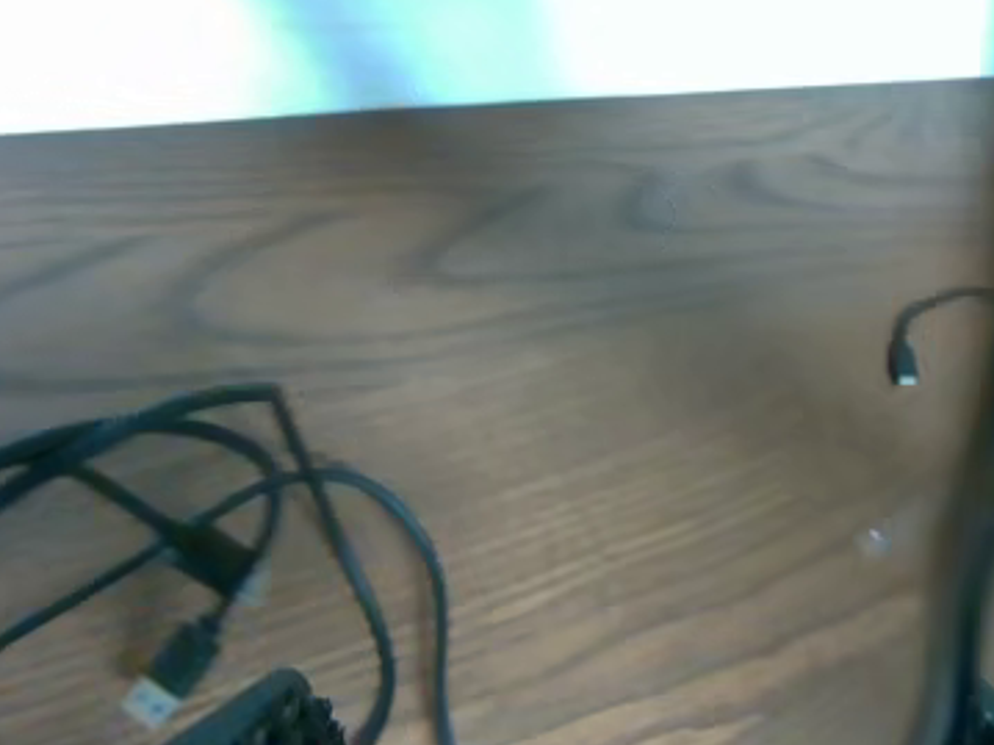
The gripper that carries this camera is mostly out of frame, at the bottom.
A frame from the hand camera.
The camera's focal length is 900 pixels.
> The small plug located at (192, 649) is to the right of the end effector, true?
No
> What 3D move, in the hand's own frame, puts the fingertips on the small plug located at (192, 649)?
14.7 cm to the left, then 13.5 cm down, then 16.0 cm forward
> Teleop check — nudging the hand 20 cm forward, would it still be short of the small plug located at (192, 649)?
No
